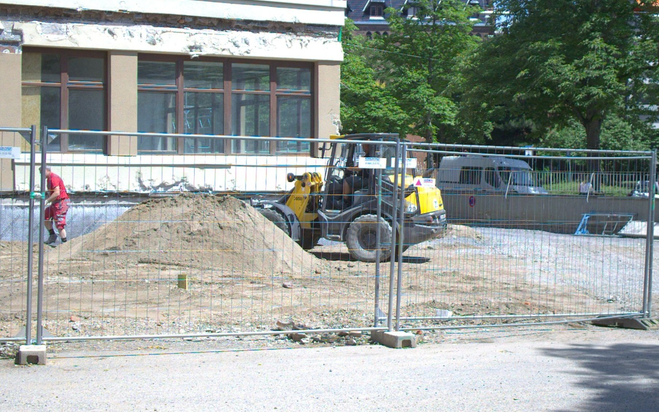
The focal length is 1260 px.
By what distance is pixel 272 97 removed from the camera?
33.5 metres

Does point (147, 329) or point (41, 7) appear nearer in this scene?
point (147, 329)

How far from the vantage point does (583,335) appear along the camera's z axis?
13710 mm

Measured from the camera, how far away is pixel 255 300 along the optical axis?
1643 cm

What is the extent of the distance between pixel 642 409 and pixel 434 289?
33.4ft

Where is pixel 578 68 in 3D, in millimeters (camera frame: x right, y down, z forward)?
(8121, -4447, 41297)

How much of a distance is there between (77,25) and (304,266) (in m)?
11.8

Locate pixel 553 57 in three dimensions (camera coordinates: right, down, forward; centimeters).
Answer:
(751, -494, 4228)

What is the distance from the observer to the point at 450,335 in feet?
43.4

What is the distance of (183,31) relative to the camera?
31.9 meters

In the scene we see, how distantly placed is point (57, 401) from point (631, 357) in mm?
5473

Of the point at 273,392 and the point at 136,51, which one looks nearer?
the point at 273,392

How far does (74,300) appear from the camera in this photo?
16.4 metres

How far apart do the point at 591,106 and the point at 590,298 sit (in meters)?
27.7

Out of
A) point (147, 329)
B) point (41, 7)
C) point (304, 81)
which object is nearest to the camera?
point (147, 329)

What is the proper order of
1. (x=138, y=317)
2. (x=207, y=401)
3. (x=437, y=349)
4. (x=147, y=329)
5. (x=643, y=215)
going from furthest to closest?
(x=643, y=215), (x=138, y=317), (x=147, y=329), (x=437, y=349), (x=207, y=401)

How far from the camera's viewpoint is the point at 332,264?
22.6 m

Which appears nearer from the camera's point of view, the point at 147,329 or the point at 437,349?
the point at 437,349

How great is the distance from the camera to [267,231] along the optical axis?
2209cm

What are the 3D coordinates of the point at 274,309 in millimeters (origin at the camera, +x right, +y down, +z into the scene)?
(-680, 1262, 15593)

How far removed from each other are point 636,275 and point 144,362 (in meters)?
13.3

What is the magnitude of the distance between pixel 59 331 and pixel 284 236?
9.74m

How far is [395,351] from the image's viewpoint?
12136 millimetres
